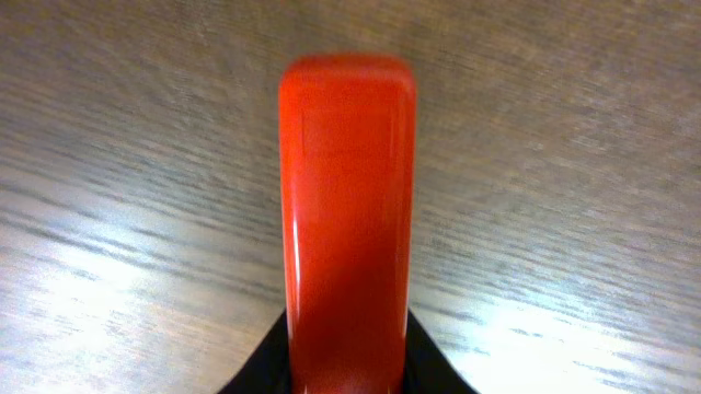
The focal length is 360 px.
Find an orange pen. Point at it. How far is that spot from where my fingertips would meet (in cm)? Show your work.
Where the fingertips would meet: pixel (346, 323), depth ≈ 9.5 cm
Orange pen: pixel (346, 92), depth ≈ 5.3 cm
Ahead = object depth - fingertip depth = 5.3 - 9.5 = -4.2 cm
Right of the fingertips ≈ 0.0 cm
Down from the fingertips ≈ -4.9 cm
Straight-line distance = √(ahead² + right² + down²) = √((-4.2)² + 0.0² + (-4.9)²) = 6.5 cm
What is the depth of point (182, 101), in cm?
9.8
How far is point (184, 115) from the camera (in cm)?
9.9
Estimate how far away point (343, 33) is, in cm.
9.0
